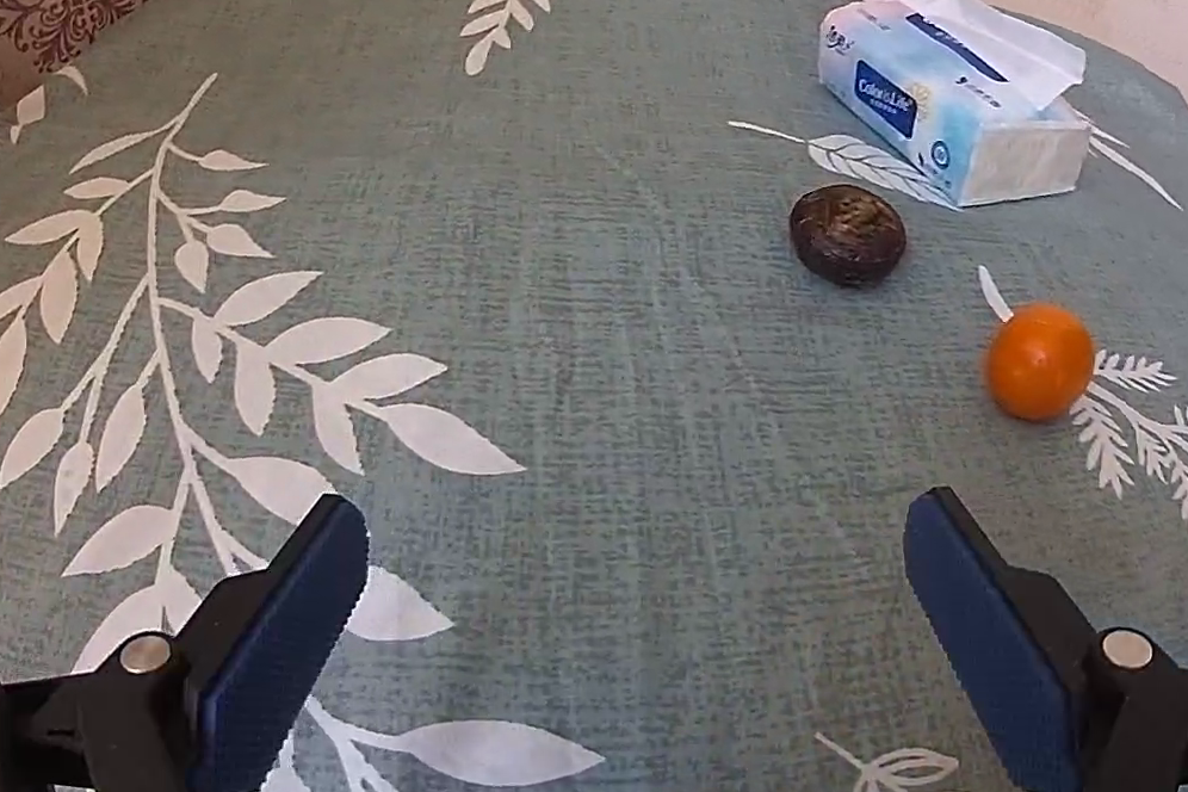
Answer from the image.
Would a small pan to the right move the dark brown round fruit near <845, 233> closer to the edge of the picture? no
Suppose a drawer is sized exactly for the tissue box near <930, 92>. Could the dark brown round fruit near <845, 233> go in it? yes
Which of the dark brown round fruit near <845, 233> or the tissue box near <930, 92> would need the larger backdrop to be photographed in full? the tissue box
